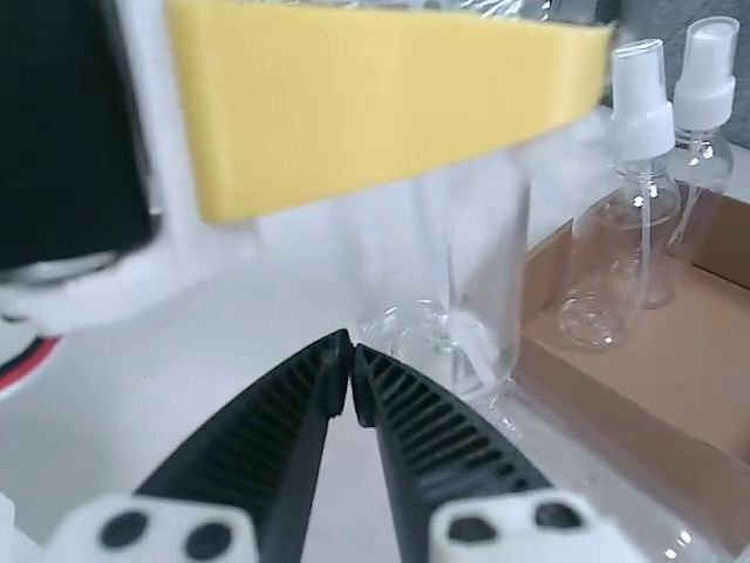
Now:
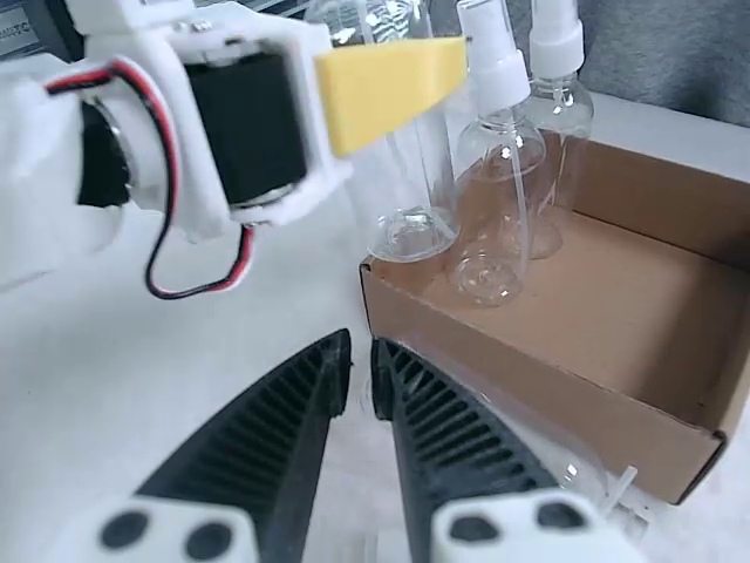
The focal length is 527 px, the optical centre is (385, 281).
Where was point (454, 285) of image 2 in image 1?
[556, 324]
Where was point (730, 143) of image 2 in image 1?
out of view
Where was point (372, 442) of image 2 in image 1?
hidden
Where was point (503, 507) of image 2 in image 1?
on the gripper
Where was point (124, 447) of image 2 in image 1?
hidden
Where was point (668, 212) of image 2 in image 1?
out of view
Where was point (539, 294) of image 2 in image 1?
[647, 346]
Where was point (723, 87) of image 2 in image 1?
out of view
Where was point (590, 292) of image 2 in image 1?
[703, 351]
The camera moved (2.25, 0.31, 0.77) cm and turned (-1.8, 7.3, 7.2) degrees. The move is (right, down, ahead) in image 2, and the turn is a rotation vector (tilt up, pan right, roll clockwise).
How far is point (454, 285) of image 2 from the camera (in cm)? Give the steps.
In image 1: (556, 324)
Lens distortion: small
With the camera's turn undone = (556, 324) rotated by (1.8, -7.3, -7.2) degrees = (487, 289)
Parallax in x = 487 - 454 = 33 px
Pixels from centre = 487 - 385 = 102 px
Depth = (focal length × move right - pixels from centre × move ahead) / parallax = (527 × 2.25 - 102 × 0.77) / 33 = (1185.75 - 78.54) / 33 = 1107.21 / 33 = 33.6 cm
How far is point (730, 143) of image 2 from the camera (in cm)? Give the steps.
In image 1: out of view, so can't triangulate
Estimated depth ≈ 41.2 cm
